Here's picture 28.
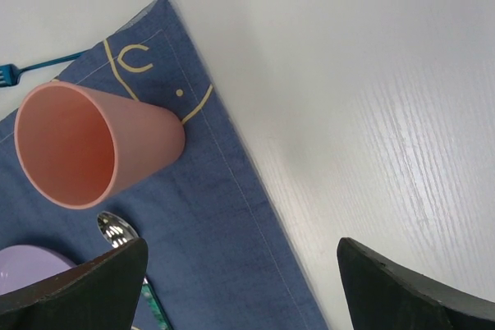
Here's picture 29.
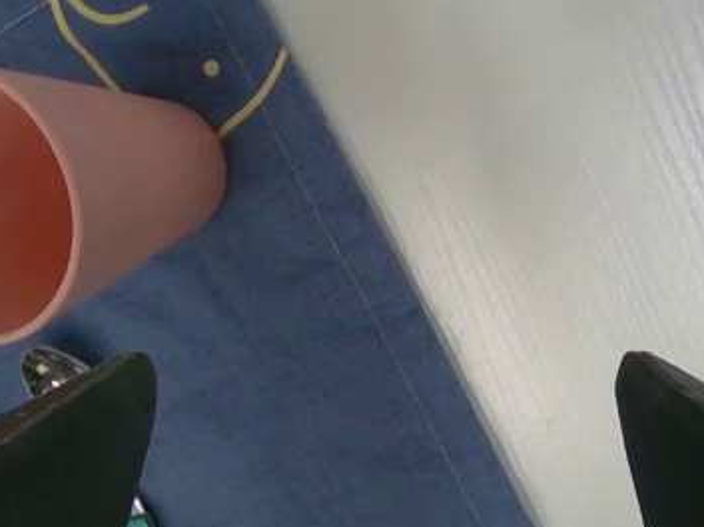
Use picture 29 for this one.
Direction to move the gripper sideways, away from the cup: right.
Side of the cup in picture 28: left.
